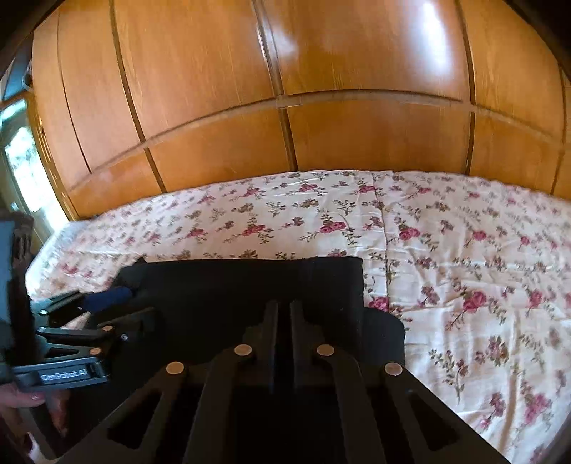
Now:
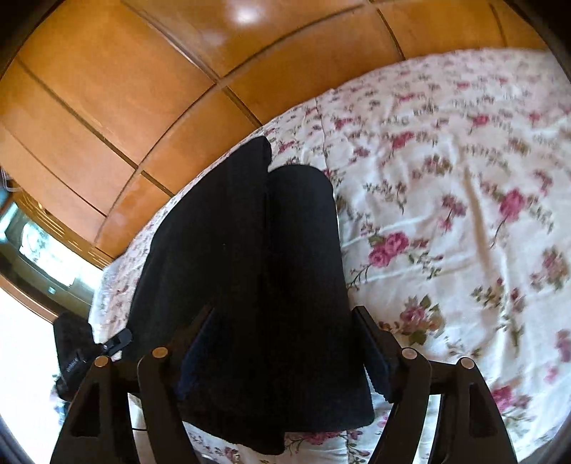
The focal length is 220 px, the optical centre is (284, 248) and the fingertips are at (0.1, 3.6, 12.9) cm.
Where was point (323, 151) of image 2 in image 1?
[385, 266]
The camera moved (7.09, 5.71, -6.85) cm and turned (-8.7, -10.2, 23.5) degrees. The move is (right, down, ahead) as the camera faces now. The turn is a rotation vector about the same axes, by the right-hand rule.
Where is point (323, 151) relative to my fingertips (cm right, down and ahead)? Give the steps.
In image 1: (385, 266)
Lens distortion: small
Without the rotation = (385, 266) rotated by (8.7, 10.2, -23.5) degrees = (430, 178)
Parallax in x = 430 - 323 = 107 px
Pixels from centre = 430 - 284 = 146 px
Depth = (focal length * move right - pixels from centre * move ahead) / parallax = (220 * 7.09 - 146 * (-6.85)) / 107 = (1559.8 - (-1000.1)) / 107 = 2559.9 / 107 = 23.9 cm
Right of the camera ≈ 4.6 cm
Down from the camera ≈ -11.5 cm
From the fingertips = (right, down, depth) - fingertips = (4.6, -11.5, 23.9) - (0.1, 3.6, 12.9) = (4.5, -15.1, 11.0) cm
Would the fingertips close on that exact spot? no
